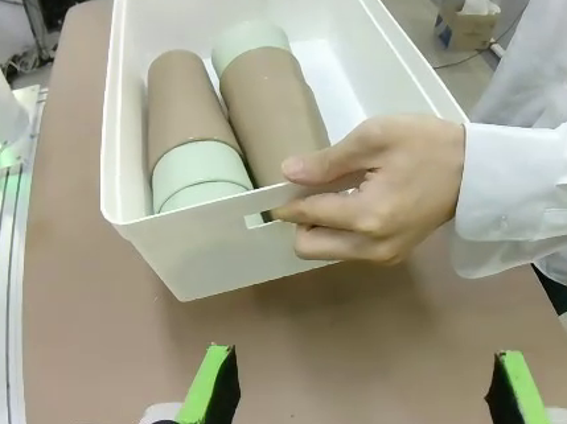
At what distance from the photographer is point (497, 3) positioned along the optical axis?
7.527 ft

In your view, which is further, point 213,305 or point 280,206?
point 213,305

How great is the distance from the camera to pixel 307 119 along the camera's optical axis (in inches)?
15.47

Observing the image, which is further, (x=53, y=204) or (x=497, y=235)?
(x=53, y=204)

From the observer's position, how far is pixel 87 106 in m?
0.703

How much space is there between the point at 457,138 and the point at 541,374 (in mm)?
319

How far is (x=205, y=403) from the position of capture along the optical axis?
109 mm

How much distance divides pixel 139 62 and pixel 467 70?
213.6 centimetres

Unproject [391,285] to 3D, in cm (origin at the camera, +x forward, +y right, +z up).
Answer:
(51.1, 12.0, -8.3)

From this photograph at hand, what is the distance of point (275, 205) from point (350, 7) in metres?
0.277

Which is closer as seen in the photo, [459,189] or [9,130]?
[459,189]

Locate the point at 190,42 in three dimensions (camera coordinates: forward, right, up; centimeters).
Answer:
(54.9, -11.7, 20.6)

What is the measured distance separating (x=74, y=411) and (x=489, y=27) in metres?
2.576

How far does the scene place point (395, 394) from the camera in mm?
437

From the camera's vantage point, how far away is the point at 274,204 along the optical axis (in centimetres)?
32.2

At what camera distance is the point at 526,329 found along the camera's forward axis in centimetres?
47.1

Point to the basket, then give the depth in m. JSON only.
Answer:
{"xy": [208, 266], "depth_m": 0.362}

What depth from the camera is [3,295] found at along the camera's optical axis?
0.663 metres
